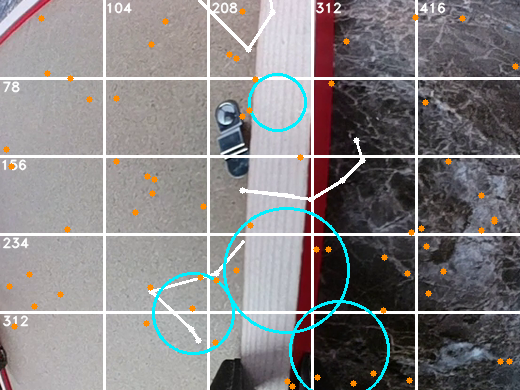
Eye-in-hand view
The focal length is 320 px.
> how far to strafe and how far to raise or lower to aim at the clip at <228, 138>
left by 1.3 centimetres, up by 6.5 centimetres
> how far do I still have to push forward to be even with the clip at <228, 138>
~3.3 centimetres
